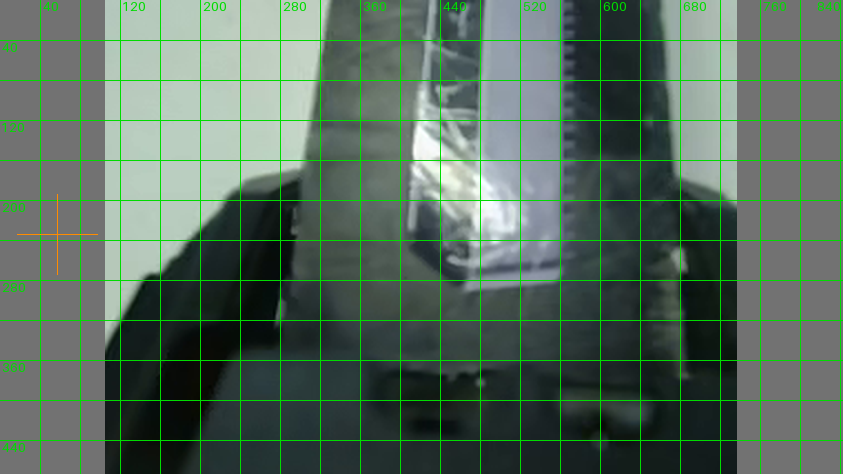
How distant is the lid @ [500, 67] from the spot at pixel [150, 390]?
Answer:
6.4 centimeters
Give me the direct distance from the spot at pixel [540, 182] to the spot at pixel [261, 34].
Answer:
8.1 centimeters
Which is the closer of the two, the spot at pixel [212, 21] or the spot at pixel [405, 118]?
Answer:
the spot at pixel [405, 118]
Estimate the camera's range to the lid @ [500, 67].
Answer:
9.8 centimeters
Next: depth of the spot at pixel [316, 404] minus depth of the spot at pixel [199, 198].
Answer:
-7.3 centimeters
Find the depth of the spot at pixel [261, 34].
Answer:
14.3 centimeters
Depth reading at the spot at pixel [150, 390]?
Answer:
7.1 centimeters
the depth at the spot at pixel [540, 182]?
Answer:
9.0 centimeters
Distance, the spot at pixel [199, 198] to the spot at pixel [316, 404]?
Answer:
8.3 centimeters
